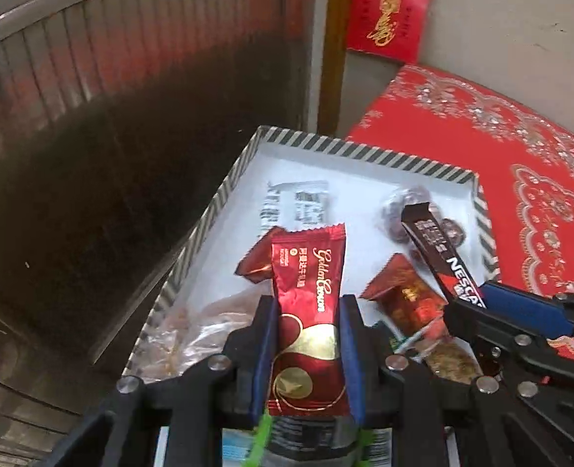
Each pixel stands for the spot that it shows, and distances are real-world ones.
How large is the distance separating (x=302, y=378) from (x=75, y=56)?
320 mm

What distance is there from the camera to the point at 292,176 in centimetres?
28.9

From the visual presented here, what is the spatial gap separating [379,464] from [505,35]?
2.473 feet

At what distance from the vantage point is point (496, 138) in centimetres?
37.5

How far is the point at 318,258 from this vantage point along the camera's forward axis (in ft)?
0.43

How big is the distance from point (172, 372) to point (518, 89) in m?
0.79

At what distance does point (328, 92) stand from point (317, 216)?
0.58 metres

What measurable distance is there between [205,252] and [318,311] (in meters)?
0.13

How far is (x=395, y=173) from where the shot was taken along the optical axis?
0.28 metres

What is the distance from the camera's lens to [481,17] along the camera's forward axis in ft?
1.39

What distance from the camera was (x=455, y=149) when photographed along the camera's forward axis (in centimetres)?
34.4

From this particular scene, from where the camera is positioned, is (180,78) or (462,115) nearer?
(180,78)

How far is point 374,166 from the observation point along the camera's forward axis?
0.919 ft

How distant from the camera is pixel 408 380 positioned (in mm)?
69

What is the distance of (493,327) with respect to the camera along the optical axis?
102mm

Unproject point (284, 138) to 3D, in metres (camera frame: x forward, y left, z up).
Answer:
(0.288, 0.004, 0.093)

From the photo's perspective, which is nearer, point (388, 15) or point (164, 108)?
point (164, 108)

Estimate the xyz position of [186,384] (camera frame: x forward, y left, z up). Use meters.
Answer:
(0.071, 0.027, -0.040)

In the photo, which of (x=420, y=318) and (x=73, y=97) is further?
(x=73, y=97)

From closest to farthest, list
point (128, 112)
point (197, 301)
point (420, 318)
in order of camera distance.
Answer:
point (420, 318)
point (197, 301)
point (128, 112)

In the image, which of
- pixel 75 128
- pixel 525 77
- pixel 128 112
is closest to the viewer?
pixel 75 128

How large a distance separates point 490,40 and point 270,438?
75.9cm

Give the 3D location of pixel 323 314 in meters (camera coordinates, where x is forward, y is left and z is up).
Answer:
(0.118, -0.014, -0.032)
